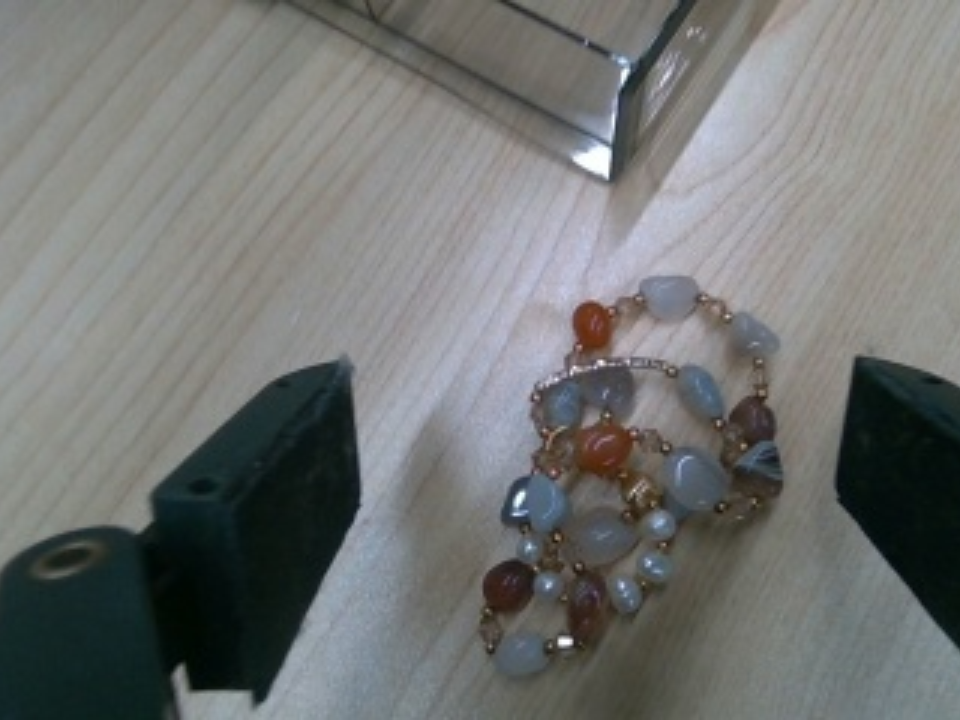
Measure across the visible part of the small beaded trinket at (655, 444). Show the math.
Real span ≈ 6.3 cm
Opposite edges: (611, 615), (698, 285)
Span in the image = sqrt((698 - 611)^2 + (615 - 285)^2) = 341 px
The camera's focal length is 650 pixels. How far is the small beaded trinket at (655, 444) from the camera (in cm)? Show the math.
Distance = focal length * real span / span in the image = 650 * 6.3 / 341 = 12.0 cm
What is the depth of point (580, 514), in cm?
11.6
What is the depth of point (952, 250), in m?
0.12
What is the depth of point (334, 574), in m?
0.12
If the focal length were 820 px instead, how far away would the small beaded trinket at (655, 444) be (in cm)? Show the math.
Distance = focal length * real span / span in the image = 820 * 6.3 / 341 = 15.1 cm
